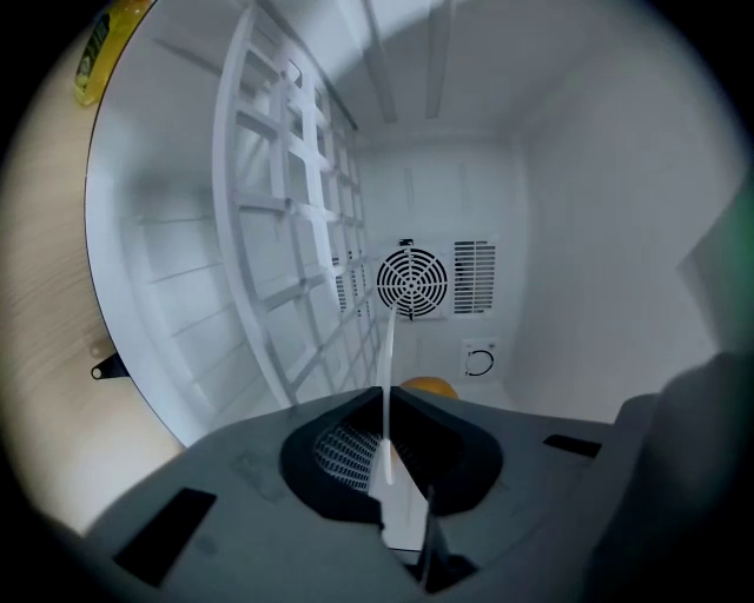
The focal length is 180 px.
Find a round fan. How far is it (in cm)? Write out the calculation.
Location: (412, 279)
Edges: (383, 263), (442, 301)
Size in the image = √((442 - 383)² + (301 - 263)²) = 70 px
Actual size ≈ 7.8 cm
Depth = focal length × actual size / size in the image = 180 × 7.8 / 70 = 20.1 cm
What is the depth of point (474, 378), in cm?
22.3
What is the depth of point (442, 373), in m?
0.23
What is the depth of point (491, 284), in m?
0.18
